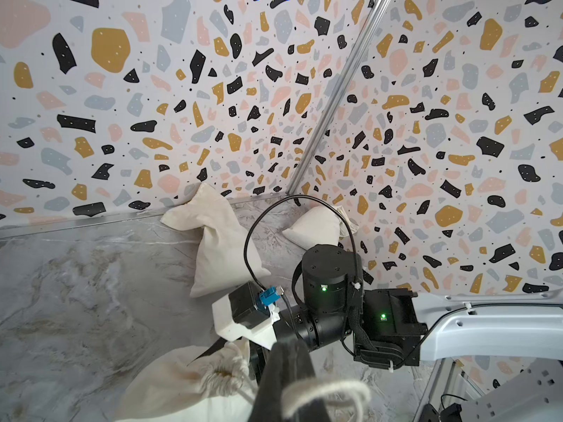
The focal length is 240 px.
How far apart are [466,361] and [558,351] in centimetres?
59.3

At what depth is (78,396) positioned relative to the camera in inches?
13.10

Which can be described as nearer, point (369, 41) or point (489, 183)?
point (489, 183)

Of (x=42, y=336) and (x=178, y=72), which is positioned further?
(x=178, y=72)

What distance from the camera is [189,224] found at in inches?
23.30

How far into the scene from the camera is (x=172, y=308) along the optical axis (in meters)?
0.467

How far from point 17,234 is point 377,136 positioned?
2.910ft

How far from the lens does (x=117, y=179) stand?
1.781 feet

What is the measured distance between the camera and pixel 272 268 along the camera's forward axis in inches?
25.51

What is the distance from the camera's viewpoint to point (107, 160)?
19.96 inches

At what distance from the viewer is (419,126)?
67.2cm

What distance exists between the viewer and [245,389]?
21.2cm

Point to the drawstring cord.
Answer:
(326, 389)

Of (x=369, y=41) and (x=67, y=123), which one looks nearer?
(x=67, y=123)

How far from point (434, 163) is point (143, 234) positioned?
781 mm

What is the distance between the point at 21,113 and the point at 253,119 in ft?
1.451

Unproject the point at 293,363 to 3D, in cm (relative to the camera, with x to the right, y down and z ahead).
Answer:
(0.4, 4.9, 7.9)

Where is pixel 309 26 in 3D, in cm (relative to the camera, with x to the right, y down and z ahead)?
(7.0, -42.8, 60.1)
